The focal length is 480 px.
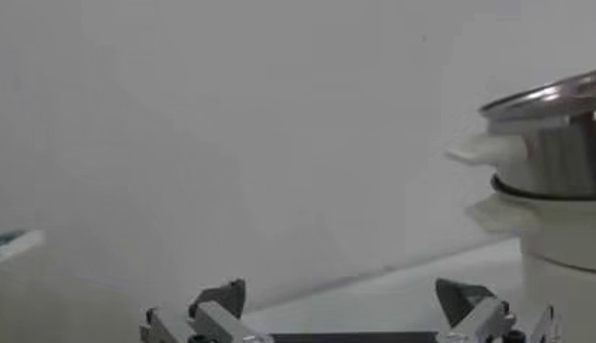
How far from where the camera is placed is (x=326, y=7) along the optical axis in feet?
2.261

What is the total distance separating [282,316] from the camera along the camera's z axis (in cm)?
66.1

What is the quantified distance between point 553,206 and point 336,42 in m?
0.427

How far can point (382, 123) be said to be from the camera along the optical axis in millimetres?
704

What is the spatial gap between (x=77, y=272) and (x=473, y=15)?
2.360 feet

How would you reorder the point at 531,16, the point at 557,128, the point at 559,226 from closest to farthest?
the point at 557,128 → the point at 559,226 → the point at 531,16

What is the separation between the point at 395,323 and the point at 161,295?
0.389 meters

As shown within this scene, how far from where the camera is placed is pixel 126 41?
0.713 metres

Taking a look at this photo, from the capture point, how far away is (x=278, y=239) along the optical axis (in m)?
0.732

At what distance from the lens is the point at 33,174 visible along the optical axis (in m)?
0.746

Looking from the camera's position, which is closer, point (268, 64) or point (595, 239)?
point (595, 239)

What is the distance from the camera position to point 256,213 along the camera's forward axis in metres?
0.730

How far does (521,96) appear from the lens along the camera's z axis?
49.7 cm

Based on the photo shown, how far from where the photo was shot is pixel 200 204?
73.4cm

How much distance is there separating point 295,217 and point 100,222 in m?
0.304

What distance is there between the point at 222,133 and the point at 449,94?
13.48 inches

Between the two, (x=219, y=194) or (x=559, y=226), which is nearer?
(x=559, y=226)

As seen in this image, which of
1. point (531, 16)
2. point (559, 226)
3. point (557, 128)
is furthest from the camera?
point (531, 16)

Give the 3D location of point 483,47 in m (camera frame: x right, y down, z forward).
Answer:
(0.272, -0.181, 0.683)

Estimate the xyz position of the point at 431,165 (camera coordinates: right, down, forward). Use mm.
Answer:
(202, -9, 708)

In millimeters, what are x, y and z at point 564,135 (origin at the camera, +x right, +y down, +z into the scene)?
(189, -26, 328)

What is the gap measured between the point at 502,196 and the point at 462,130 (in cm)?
30.5
